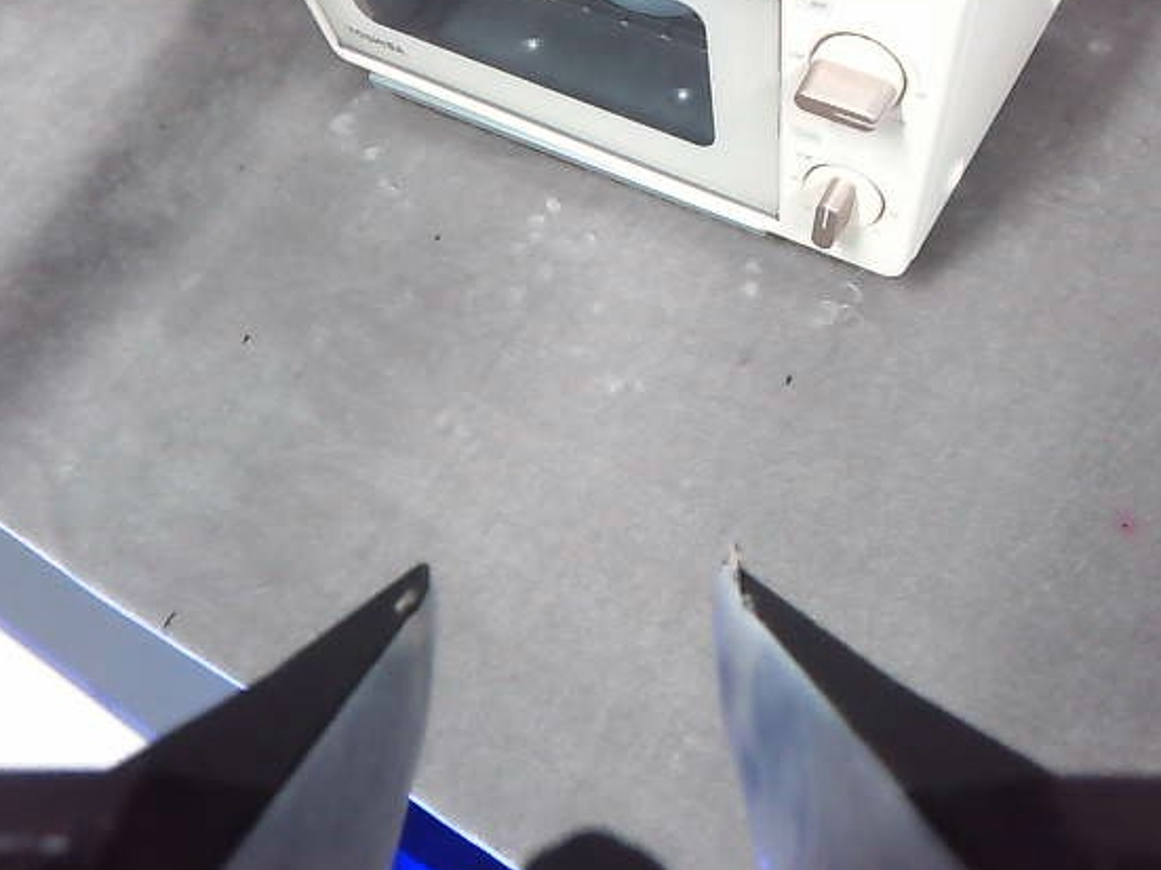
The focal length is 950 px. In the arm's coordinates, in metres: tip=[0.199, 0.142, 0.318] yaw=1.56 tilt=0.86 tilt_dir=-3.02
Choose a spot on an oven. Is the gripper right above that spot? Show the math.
Oven: at (730, 32)
Going straight down, the gripper lands at: (671, 800)
Offset right in the image ~ 0.038 m
Offset up in the image ~ 0.265 m
Image right, in the arm's axes = (cos(yaw), sin(yaw)) = (cos(1.56), sin(1.56)) = (0.011, 1.000)
Image up, in the arm's axes = (-sin(yaw), cos(yaw)) = (-1.000, 0.011)
Move = offset right * image right + offset up * image up = 0.038 * (0.011, 1.000) + 0.265 * (-1.000, 0.011) = (-0.265, 0.041) m
Target = tip + move = (0.199, 0.142) + (-0.265, 0.041) = (-0.066, 0.183) m
Distance to move = sqrt((-0.265)**2 + 0.041**2) = 0.268 m
Lined up (within 0.02 m)? 0.268 >= 0.02, so no
